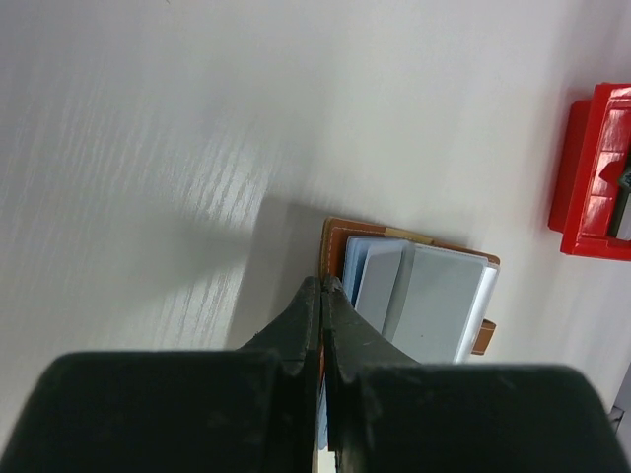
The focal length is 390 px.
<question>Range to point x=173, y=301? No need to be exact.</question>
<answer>About 15 centimeters from the camera.</answer>
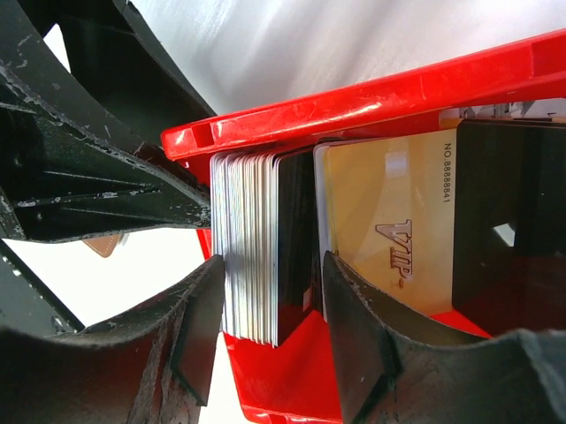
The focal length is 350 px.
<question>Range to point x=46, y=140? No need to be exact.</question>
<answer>About 11 centimeters from the camera.</answer>
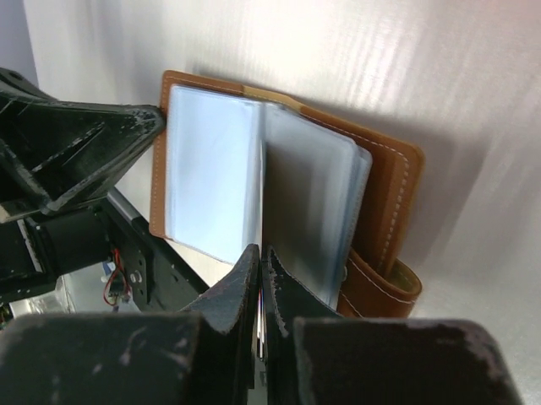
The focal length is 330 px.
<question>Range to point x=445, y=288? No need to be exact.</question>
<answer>About 12 centimeters from the camera.</answer>
